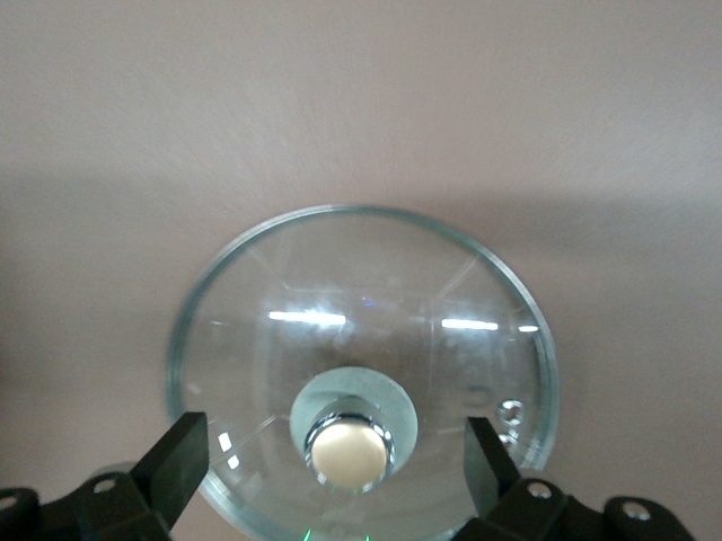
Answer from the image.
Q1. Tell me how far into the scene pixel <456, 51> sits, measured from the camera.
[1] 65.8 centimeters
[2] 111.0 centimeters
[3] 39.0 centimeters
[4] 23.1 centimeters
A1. 4

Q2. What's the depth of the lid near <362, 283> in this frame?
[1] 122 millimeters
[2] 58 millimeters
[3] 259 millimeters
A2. 3

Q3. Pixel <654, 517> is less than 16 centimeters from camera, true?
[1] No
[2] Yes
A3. 2

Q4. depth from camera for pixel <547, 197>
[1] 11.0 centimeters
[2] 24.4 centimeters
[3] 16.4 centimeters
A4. 2

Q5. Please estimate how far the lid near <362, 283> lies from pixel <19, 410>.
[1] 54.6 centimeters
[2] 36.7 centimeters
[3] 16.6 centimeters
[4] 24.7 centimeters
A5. 4

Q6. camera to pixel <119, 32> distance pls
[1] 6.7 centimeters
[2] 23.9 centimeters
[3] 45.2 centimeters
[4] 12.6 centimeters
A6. 2

